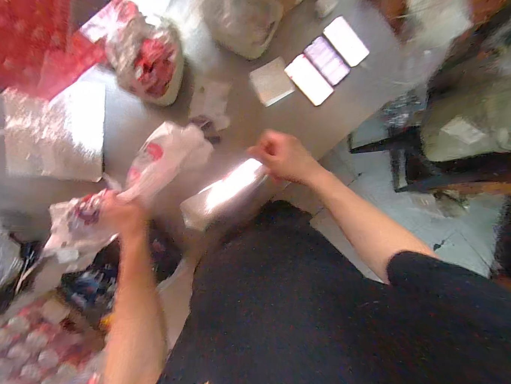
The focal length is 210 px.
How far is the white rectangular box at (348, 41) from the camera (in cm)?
68.6
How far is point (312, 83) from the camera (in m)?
0.696
